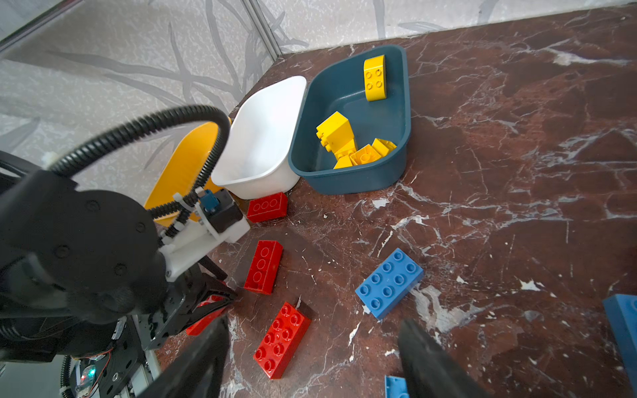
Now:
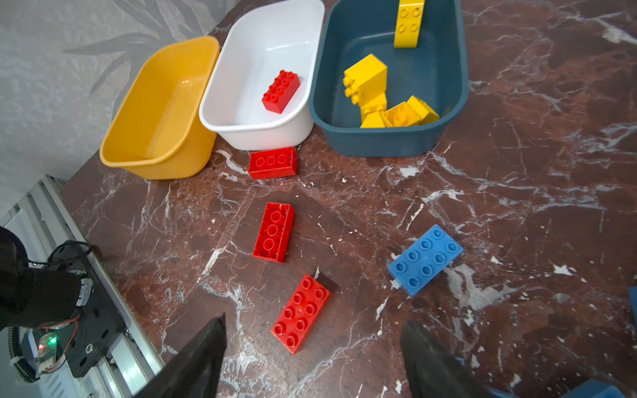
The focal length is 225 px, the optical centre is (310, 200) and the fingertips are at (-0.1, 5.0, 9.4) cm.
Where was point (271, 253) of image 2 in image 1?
[259, 285]
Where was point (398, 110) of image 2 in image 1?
[364, 152]
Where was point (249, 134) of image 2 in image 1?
[247, 185]
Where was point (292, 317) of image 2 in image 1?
[271, 343]
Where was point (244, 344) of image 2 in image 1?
[234, 372]
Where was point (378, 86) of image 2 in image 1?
[345, 135]
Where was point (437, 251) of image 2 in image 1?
[397, 273]
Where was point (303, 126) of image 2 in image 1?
[289, 174]
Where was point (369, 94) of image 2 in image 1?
[338, 142]
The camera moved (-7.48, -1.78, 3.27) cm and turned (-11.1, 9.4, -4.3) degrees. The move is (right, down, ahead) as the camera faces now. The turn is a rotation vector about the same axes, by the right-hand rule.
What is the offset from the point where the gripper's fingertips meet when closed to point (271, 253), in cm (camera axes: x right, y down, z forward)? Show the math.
Same point in image 1: (259, 285)
Lens distortion: small
Without the rotation = (259, 285) rotated by (11.1, -9.4, 4.3) degrees = (217, 236)
Disparity in x = 217 - 271 = -54 px
Pixels from centre = 217 - 310 = -93 px
Depth = (focal length * move right - pixels from centre * move ahead) / disparity = (225 * (-7.48) - (-93) * 3.27) / (-54) = (-1683 - (-304.11)) / (-54) = -1378.89 / (-54) = 25.5 cm
Right of the camera: about -4.4 cm
Down from the camera: about 5.7 cm
From the fingertips = (right, down, depth) - fingertips = (-4.4, 5.7, 25.5) - (-0.1, 5.0, 9.4) = (-4.3, 0.7, 16.1) cm
If I closed now, would that point be between the fingertips? no
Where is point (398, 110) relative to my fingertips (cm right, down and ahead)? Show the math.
Same point in image 1: (364, 152)
Lens distortion: small
Without the rotation = (364, 152) rotated by (11.1, -9.4, 4.3) degrees = (333, 109)
Disparity in x = 333 - 398 = -65 px
Pixels from centre = 333 - 310 = 23 px
Depth = (focal length * move right - pixels from centre * move ahead) / disparity = (225 * (-7.48) - 23 * 3.27) / (-65) = (-1683 - 75.21) / (-65) = -1758.21 / (-65) = 27.0 cm
Right of the camera: about 10.7 cm
Down from the camera: about -10.1 cm
From the fingertips = (right, down, depth) - fingertips = (10.7, -10.1, 27.0) - (-0.1, 5.0, 9.4) = (10.8, -15.1, 17.6) cm
If I closed now, would that point be between the fingertips? no
